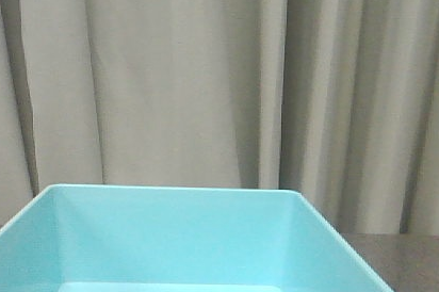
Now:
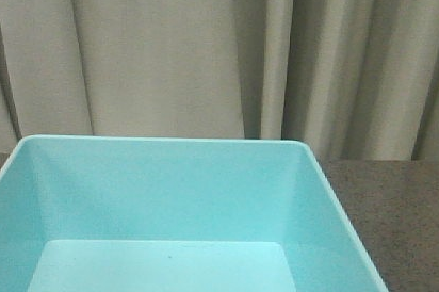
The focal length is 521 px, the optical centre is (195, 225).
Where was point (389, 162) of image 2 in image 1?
[378, 235]
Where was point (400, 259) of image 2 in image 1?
out of view
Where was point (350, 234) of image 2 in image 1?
[338, 239]
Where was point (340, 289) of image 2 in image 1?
[333, 290]
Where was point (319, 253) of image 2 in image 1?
[314, 272]
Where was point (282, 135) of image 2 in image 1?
hidden
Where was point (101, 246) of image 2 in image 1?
[113, 289]
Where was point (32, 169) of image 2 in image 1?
[55, 214]
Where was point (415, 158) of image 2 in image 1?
[402, 231]
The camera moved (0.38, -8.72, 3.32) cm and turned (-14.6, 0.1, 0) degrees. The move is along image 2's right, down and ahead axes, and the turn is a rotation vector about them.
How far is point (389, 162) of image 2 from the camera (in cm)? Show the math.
In image 1: (378, 235)
Lens distortion: small
Without the rotation = (378, 235) rotated by (14.6, -0.1, 0) degrees = (382, 100)
Disparity in y = 100 - 162 = -62 px
Pixels from centre = 100 - 225 = -125 px
Depth = (focal length * move down - pixels from centre * move ahead) / disparity = (521 * (-8.72) - (-125) * 3.32) / (-62) = (-4543.12 - (-415)) / (-62) = -4128.12 / (-62) = 66.6 cm
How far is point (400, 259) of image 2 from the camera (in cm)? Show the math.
In image 1: out of view, so can't triangulate
Estimated depth ~ 48.1 cm
